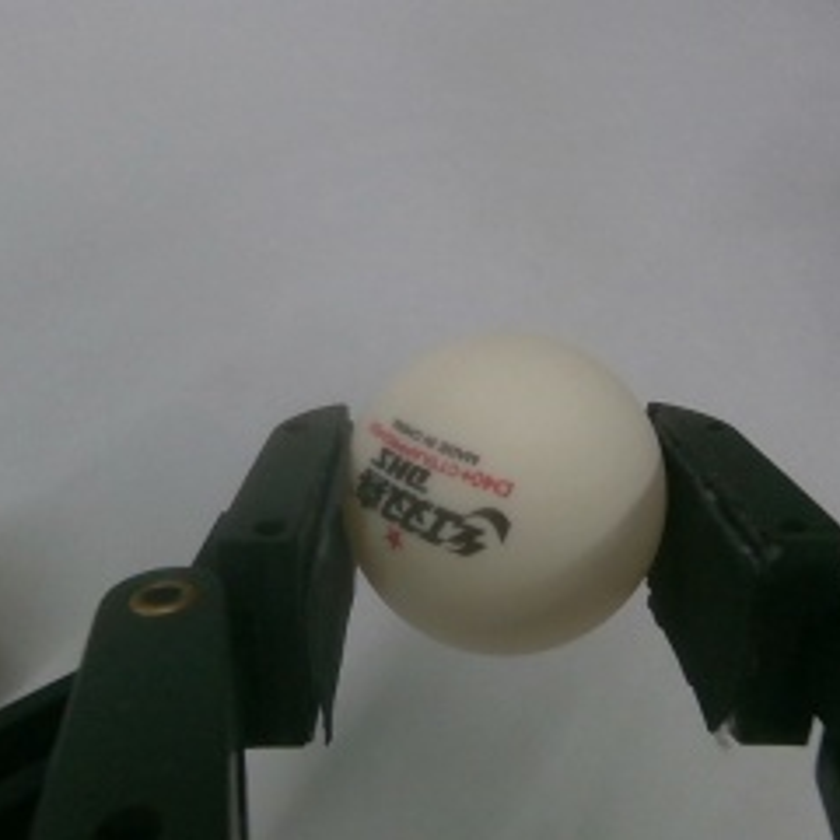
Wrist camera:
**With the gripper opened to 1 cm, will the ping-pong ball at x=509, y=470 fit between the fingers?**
No.

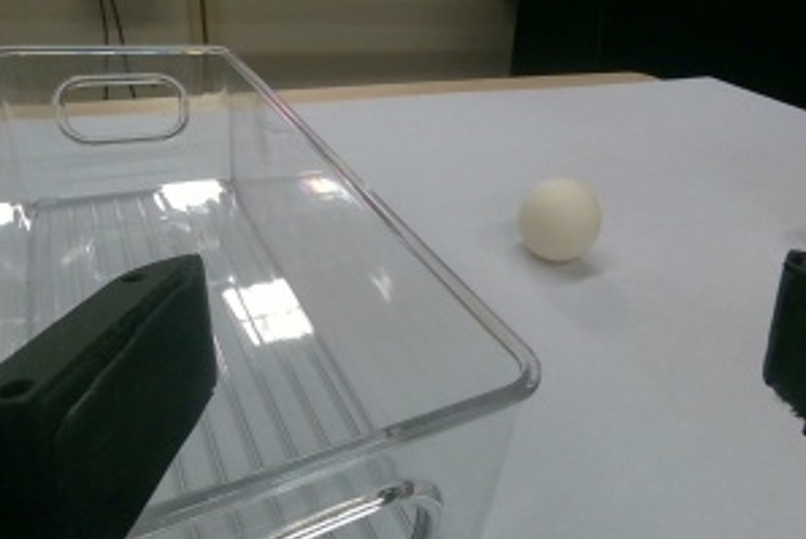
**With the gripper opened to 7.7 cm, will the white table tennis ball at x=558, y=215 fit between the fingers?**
Yes.

